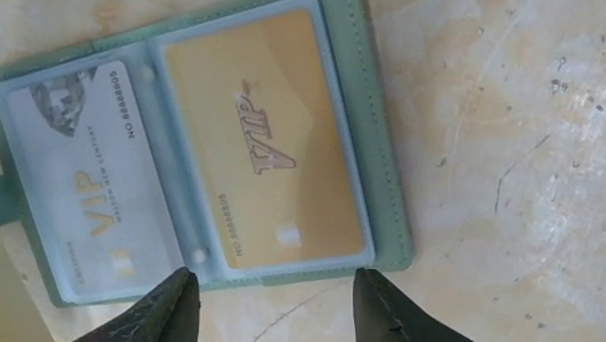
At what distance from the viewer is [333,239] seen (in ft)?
0.674

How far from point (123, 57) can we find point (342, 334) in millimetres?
133

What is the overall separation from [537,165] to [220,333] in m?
0.140

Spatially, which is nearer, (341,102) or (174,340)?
(174,340)

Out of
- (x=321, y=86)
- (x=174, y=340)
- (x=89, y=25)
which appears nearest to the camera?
(x=174, y=340)

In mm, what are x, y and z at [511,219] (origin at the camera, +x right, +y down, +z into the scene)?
(71, 17, 197)

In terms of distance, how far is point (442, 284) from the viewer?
208mm

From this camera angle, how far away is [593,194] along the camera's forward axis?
7.40 inches

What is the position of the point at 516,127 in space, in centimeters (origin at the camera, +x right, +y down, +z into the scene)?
(7.0, -1.4, 18.9)

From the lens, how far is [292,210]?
0.209 meters

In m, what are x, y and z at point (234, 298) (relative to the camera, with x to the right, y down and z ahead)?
(-0.028, 0.052, 0.231)

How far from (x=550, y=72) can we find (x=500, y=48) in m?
0.017

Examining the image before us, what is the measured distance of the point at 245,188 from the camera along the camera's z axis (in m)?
0.212

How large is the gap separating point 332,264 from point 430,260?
0.117ft

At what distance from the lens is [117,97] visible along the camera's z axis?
8.28 inches

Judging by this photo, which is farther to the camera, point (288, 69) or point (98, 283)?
point (98, 283)

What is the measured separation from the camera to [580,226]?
0.192 m

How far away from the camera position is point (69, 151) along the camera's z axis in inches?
8.66

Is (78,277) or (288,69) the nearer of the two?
(288,69)

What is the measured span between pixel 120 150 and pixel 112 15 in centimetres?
5.0

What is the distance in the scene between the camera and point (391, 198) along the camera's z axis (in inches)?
7.93

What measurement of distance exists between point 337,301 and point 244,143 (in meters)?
0.071

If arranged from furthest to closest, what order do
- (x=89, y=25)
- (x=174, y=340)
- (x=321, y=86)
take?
(x=89, y=25) > (x=321, y=86) > (x=174, y=340)
